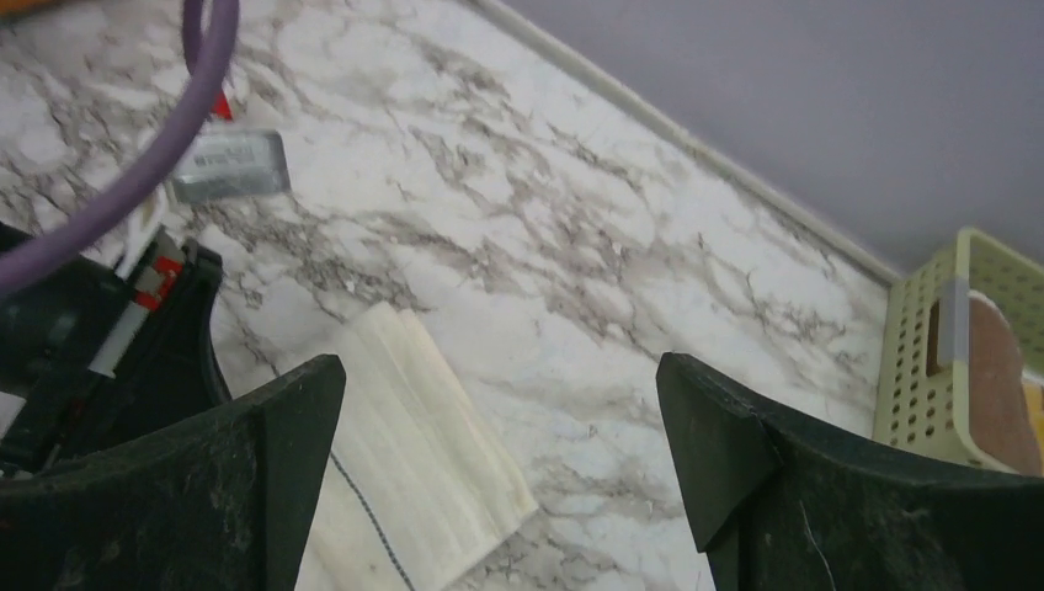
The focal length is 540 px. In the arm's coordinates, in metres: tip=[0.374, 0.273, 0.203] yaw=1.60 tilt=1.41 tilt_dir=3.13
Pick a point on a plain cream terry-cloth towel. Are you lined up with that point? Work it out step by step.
Plain cream terry-cloth towel: pixel (425, 499)
Going straight down, the gripper lands at: (426, 491)
Gap right in the image ≈ -0.001 m
Gap up in the image ≈ -0.004 m
Image right, in the arm's axes = (cos(yaw), sin(yaw)) = (cos(1.60), sin(1.60)) = (-0.029, 1.000)
Image up, in the arm's axes = (-sin(yaw), cos(yaw)) = (-1.000, -0.029)
Move = gap right × image right + gap up × image up = -0.001 × (-0.029, 1.000) + (-0.004) × (-1.000, -0.029) = (0.004, -0.001) m
New position = tip + move = (0.374, 0.273) + (0.004, -0.001) = (0.378, 0.272) m
Length of the move = √(0.004² + (-0.001)²) = 0.004 m
Lined up (within 0.02 m)? 0.004 < 0.02, so yes
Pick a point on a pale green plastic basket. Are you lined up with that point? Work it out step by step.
Pale green plastic basket: pixel (922, 400)
Going straight down, the gripper lands at: (426, 491)
Gap right in the image ≈ 0.334 m
Gap up in the image ≈ 0.065 m
Image right, in the arm's axes = (cos(yaw), sin(yaw)) = (cos(1.60), sin(1.60)) = (-0.029, 1.000)
Image up, in the arm's axes = (-sin(yaw), cos(yaw)) = (-1.000, -0.029)
Move = gap right × image right + gap up × image up = 0.334 × (-0.029, 1.000) + 0.065 × (-1.000, -0.029) = (-0.075, 0.332) m
New position = tip + move = (0.374, 0.273) + (-0.075, 0.332) = (0.299, 0.605) m
Length of the move = √((-0.075)² + 0.332²) = 0.340 m
Lined up (within 0.02 m)? 0.340 ≥ 0.02, so no
